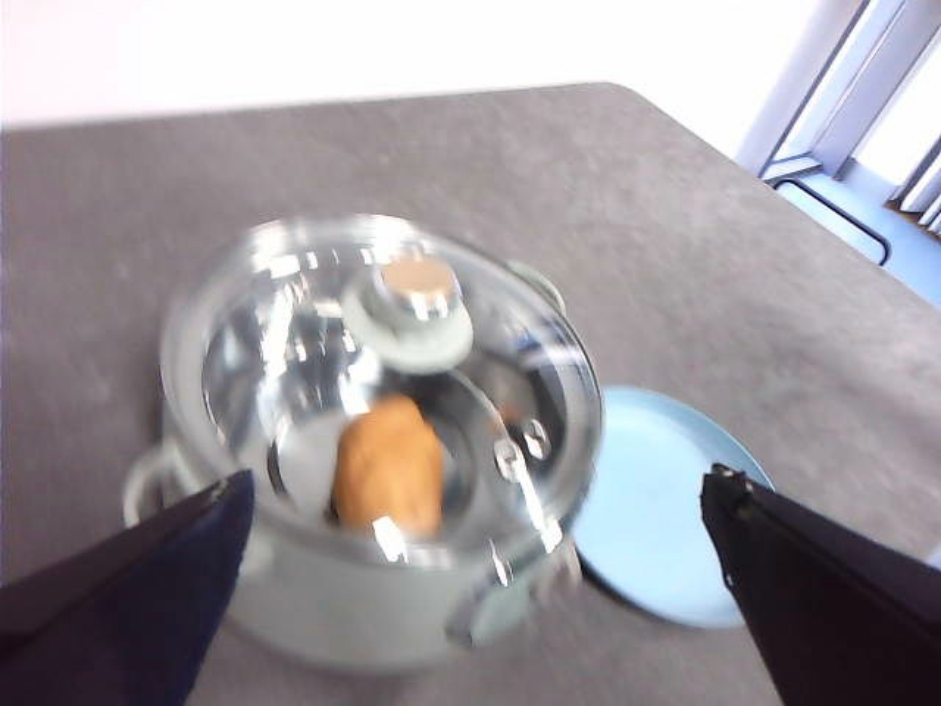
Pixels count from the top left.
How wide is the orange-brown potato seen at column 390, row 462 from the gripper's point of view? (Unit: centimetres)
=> Probably around 6.0 centimetres.
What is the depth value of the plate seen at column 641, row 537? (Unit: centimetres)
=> 49.5 centimetres, roughly.
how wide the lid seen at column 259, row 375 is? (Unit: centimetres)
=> That'd be about 23.4 centimetres.
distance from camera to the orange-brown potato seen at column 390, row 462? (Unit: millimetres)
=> Around 371 millimetres.
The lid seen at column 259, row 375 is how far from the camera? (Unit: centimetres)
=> Its depth is about 39.3 centimetres.
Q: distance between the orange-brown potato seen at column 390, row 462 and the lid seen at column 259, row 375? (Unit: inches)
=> 3.8 inches or so.
